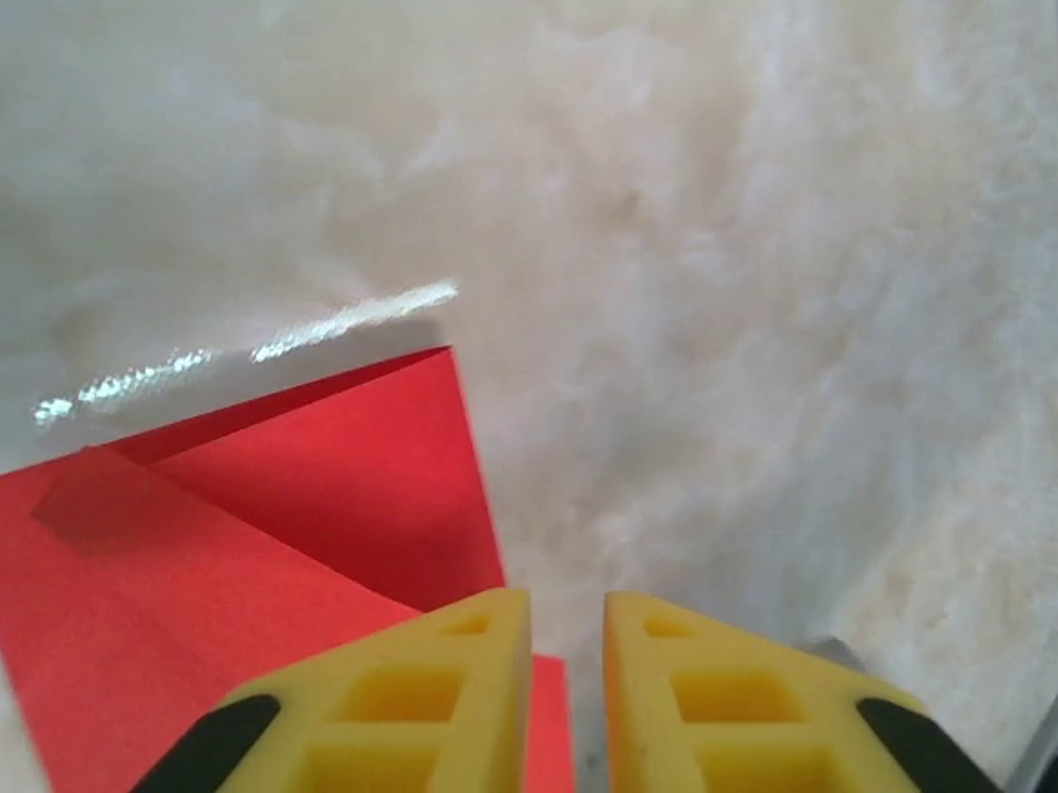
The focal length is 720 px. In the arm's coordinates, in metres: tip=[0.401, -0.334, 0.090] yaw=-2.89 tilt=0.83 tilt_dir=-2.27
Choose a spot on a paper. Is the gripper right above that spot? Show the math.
Paper: pixel (266, 521)
Going straight down, the gripper lands at: (343, 525)
Error right in the image ≈ -0.015 m
Error up in the image ≈ 0.004 m
Image right, in the arm's axes = (cos(yaw), sin(yaw)) = (cos(-2.89), sin(-2.89)) = (-0.969, -0.249)
Image up, in the arm's axes = (-sin(yaw), cos(yaw)) = (0.249, -0.969)
Move = error right * image right + error up * image up = -0.015 * (-0.969, -0.249) + 0.004 * (0.249, -0.969) = (0.016, 0.000) m
Target = tip + move = (0.401, -0.334) + (0.016, 0.000) = (0.417, -0.334) m
Length of the move = sqrt(0.016^2 + 0.000^2) = 0.016 m
Lined up (within 0.02 m)? 0.016 < 0.02, so yes
